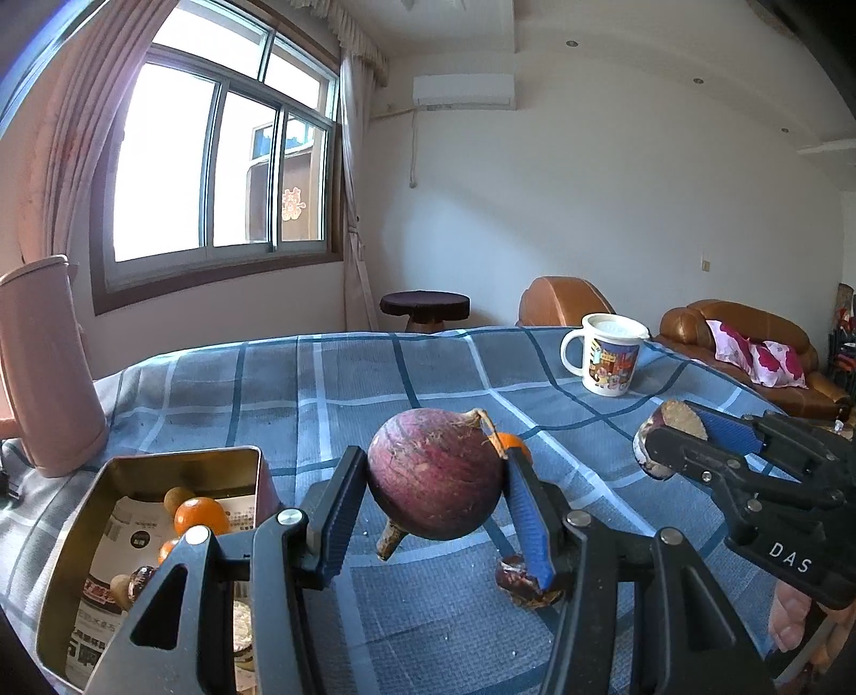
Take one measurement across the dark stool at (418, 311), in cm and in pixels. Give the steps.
Actual span ~ 58.6 cm
Opposite edges: (380, 309), (469, 314)
Span in the image = sqrt((469 - 380)**2 + (314 - 309)**2) = 89 px
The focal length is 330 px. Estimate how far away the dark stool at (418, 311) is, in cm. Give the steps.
Depth = focal length * actual span / span in the image = 330 * 58.6 / 89 = 217.3 cm
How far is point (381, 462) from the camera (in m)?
0.103
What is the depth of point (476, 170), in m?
2.181
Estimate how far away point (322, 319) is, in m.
2.172
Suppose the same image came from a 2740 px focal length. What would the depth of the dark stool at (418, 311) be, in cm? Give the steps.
Depth = focal length * actual span / span in the image = 2740 * 58.6 / 89 = 1804.1 cm
